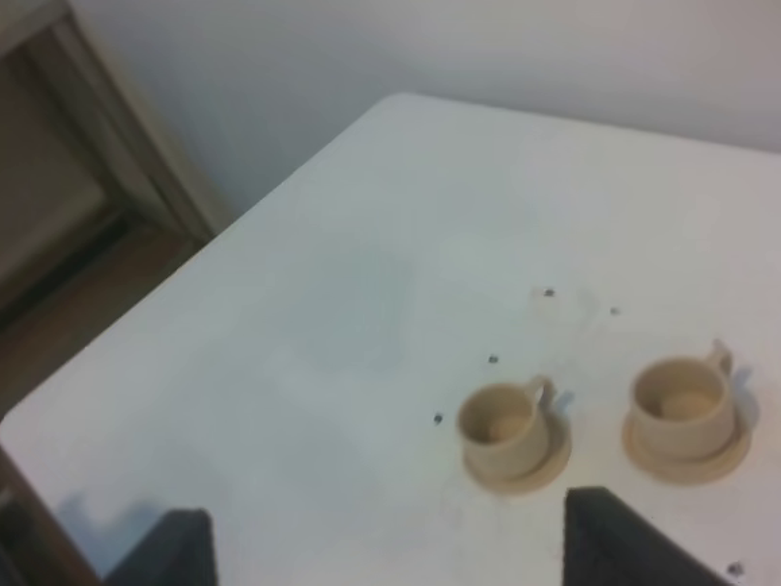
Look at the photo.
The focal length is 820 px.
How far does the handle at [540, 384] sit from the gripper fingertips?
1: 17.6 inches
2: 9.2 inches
1
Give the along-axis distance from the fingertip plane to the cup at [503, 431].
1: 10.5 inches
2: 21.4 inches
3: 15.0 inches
3
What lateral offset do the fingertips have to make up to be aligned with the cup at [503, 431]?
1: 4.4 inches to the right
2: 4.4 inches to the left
1
